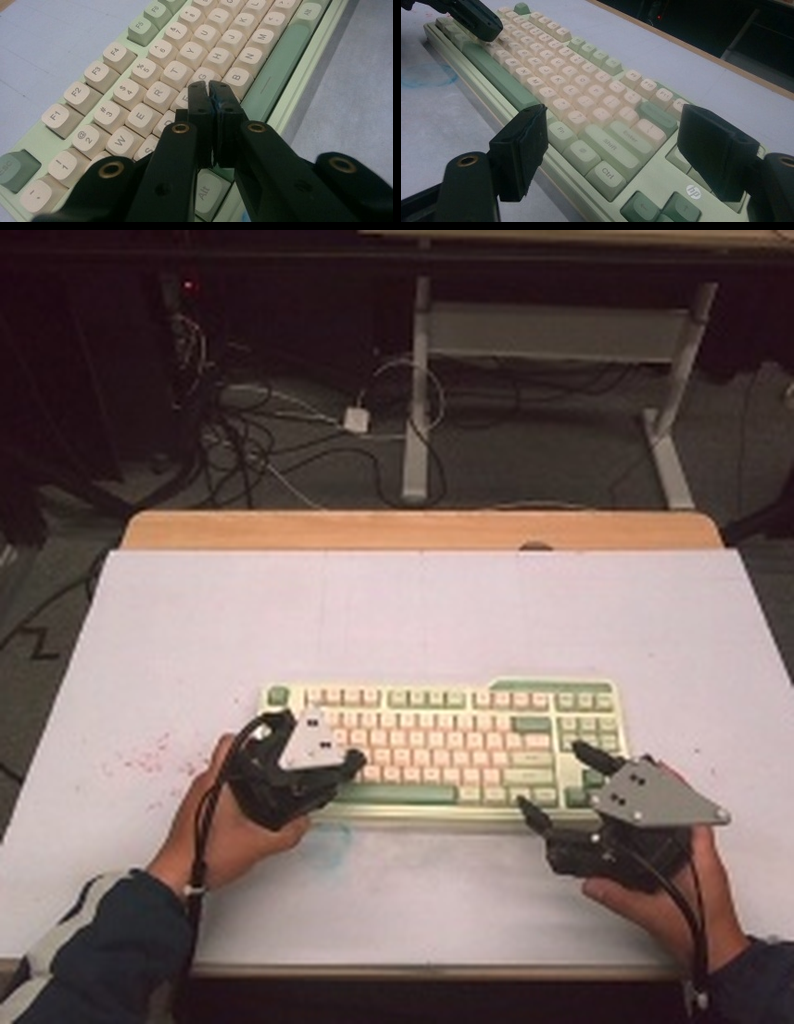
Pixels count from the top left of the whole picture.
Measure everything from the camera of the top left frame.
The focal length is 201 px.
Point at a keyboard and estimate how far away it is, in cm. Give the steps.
Position in the image: (153, 69)
Endpoints: (27, 132), (336, 24)
Apparent span = √((336 - 27)² + (132 - 24)²) = 327 px
Real span ≈ 22.7 cm
Distance from the camera = focal length × real span / apparent span = 201 × 22.7 / 327 = 14.0 cm
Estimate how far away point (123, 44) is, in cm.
15.5
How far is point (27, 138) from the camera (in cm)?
13.0
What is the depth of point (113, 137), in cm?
11.8
